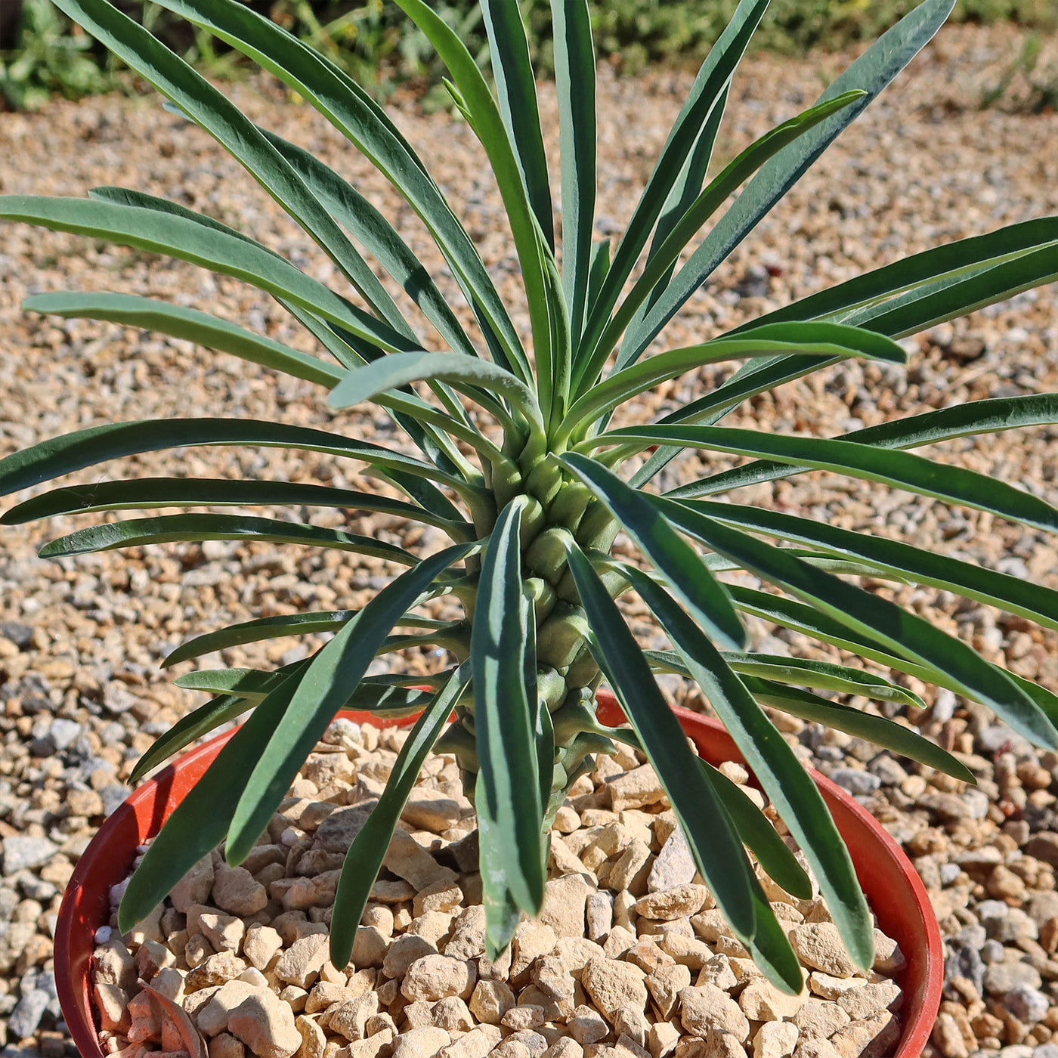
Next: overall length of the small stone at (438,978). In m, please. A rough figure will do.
About 0.02 m.

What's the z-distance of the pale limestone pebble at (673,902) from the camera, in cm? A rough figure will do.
About 43 cm.

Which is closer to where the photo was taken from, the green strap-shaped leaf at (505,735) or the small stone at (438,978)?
The green strap-shaped leaf.

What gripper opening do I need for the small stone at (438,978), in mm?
About 11 mm.

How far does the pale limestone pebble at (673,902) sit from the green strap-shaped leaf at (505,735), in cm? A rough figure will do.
About 13 cm.

